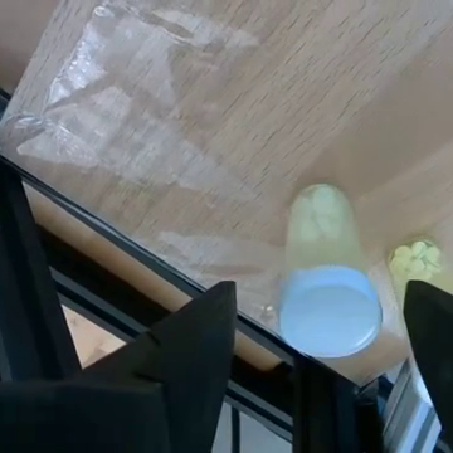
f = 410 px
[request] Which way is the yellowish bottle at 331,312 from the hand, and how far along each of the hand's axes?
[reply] Head 0.1 inches right, 0.0 inches down and 0.2 inches back.
